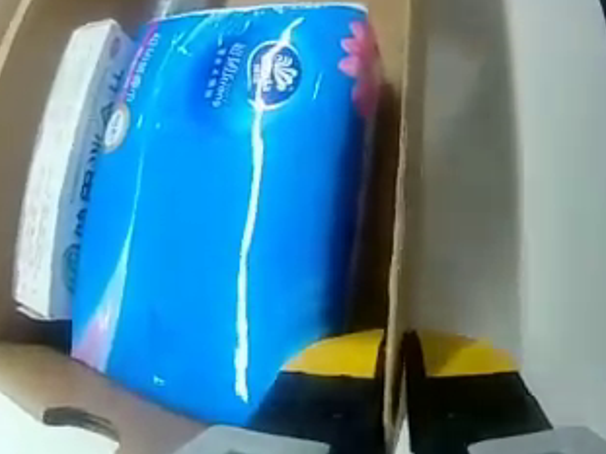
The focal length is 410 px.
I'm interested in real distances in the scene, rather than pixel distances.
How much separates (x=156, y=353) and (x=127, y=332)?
13mm

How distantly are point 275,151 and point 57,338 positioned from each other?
11.2cm

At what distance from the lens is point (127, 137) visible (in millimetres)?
130

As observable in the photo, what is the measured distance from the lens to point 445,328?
0.486 ft

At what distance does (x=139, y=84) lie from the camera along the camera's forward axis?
133 mm

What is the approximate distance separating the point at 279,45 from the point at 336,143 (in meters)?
0.035

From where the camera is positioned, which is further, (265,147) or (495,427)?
(265,147)

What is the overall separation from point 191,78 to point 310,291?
0.075 meters

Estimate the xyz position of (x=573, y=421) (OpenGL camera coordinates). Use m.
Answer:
(0.100, -0.084, -0.125)

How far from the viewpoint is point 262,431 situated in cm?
6.9

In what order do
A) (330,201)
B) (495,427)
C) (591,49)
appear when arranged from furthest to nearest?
(591,49)
(330,201)
(495,427)

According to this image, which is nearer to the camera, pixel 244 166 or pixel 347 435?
pixel 347 435

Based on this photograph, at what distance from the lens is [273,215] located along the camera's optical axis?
11.0cm

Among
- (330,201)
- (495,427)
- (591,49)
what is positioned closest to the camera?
(495,427)

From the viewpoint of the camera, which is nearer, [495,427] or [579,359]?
[495,427]

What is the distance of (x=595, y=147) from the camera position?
135 mm

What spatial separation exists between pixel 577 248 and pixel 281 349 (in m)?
0.116

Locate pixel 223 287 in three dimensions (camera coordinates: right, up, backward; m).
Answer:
(-0.022, -0.017, -0.111)

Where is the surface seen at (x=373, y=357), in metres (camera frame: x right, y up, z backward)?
(0.015, -0.031, -0.092)

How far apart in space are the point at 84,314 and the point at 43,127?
0.074 meters

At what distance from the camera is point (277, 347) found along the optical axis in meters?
0.106

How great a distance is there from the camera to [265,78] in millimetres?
114

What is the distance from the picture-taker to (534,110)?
0.476 feet
